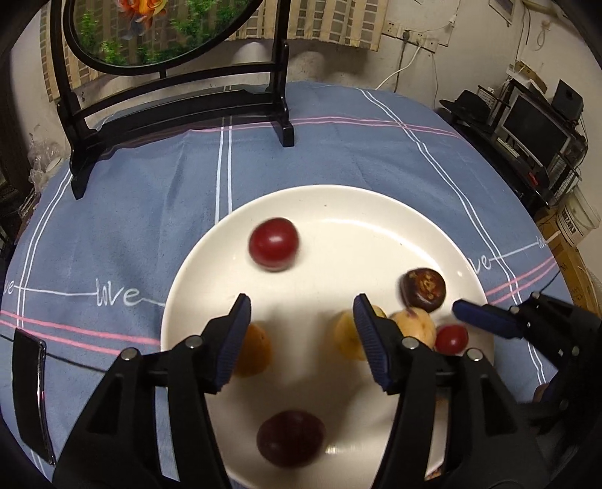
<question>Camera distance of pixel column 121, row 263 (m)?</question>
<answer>0.164 meters</answer>
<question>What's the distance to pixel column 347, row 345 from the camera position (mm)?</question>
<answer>139 millimeters</answer>
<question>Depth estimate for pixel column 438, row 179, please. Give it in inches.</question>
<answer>11.2 inches</answer>
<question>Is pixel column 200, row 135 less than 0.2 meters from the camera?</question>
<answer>no</answer>
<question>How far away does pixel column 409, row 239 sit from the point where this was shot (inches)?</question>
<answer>8.0 inches</answer>
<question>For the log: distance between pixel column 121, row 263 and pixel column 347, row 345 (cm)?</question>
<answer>20.1 centimeters</answer>
